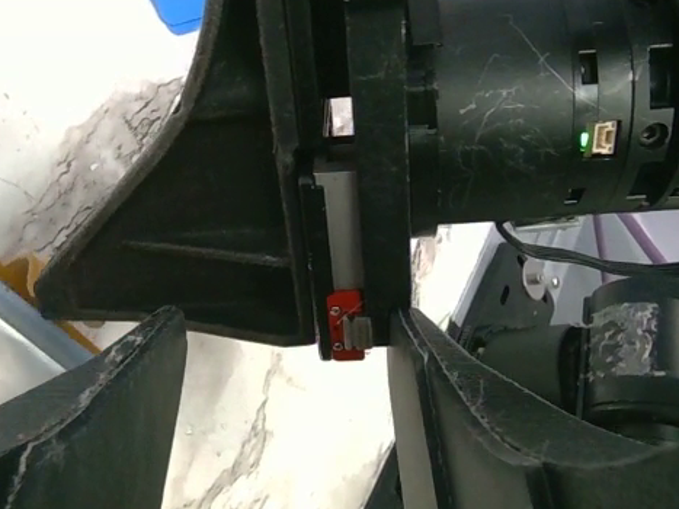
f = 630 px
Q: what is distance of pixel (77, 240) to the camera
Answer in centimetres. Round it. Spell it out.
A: sixteen centimetres
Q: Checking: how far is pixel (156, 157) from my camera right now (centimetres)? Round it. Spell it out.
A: fifteen centimetres
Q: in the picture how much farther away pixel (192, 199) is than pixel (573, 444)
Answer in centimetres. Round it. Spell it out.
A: eight centimetres
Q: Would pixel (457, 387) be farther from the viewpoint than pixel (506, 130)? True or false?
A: false
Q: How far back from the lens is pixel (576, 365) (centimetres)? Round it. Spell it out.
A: thirty-four centimetres
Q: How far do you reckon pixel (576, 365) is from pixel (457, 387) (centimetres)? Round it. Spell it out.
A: twenty-seven centimetres
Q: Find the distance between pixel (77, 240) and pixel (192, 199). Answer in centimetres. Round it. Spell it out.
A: four centimetres
